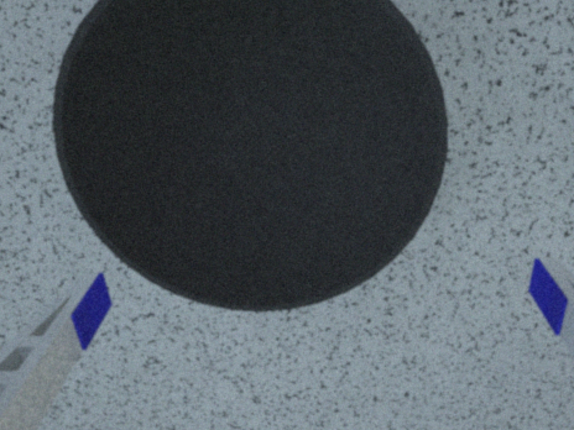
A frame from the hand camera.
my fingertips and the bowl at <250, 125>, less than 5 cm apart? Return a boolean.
False

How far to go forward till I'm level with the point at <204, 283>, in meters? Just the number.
0.060

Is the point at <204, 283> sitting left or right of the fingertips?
left

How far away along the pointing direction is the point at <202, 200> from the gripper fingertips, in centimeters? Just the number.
9.4

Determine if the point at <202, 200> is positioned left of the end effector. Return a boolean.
True

